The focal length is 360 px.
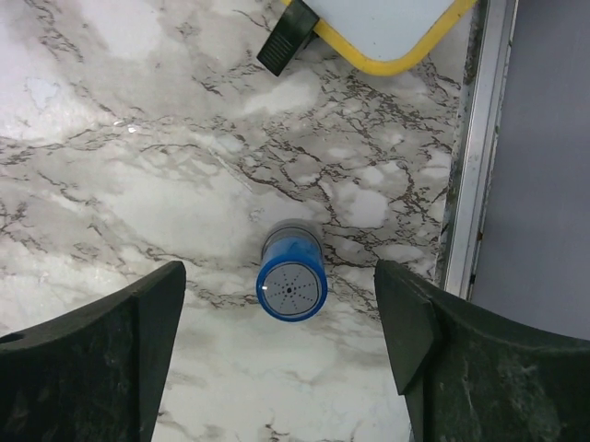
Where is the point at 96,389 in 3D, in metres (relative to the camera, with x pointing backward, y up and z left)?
(-0.081, -0.037, 0.045)

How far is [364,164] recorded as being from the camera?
0.623 feet

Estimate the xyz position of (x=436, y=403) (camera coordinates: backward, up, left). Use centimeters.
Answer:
(-9.0, -4.5, -3.5)

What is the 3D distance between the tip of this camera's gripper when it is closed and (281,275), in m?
0.012

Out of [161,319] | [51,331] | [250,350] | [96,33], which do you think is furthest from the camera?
[250,350]

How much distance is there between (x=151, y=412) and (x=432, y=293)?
3.68 inches

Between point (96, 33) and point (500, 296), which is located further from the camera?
point (500, 296)

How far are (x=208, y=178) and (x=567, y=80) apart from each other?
182 millimetres

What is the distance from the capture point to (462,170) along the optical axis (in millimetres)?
211

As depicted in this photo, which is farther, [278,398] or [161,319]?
[278,398]

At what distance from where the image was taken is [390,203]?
0.194 metres

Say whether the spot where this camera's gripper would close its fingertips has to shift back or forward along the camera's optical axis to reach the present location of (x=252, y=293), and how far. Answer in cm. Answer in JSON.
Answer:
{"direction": "forward", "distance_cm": 5.4}

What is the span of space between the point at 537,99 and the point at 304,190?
0.132 meters

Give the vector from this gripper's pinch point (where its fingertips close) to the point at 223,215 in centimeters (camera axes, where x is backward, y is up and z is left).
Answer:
(-4.5, 2.2, 3.2)

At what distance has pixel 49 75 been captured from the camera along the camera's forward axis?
18.0 centimetres

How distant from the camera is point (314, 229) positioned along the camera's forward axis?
197mm

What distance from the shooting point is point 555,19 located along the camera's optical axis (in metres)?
0.179

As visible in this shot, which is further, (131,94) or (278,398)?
(278,398)

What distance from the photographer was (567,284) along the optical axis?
16.6 centimetres

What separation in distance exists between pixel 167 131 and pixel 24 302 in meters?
0.128

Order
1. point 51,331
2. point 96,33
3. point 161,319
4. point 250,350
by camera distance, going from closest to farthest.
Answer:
1. point 51,331
2. point 161,319
3. point 96,33
4. point 250,350

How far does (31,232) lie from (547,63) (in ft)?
0.939

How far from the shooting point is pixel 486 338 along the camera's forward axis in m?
0.068

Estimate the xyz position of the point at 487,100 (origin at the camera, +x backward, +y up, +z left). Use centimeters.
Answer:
(-20.3, 6.9, -10.8)

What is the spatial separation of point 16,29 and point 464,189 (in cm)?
24.9

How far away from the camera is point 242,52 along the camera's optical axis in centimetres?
17.9

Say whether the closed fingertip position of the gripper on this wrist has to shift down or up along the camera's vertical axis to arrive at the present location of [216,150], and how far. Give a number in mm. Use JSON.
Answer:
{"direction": "up", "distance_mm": 56}
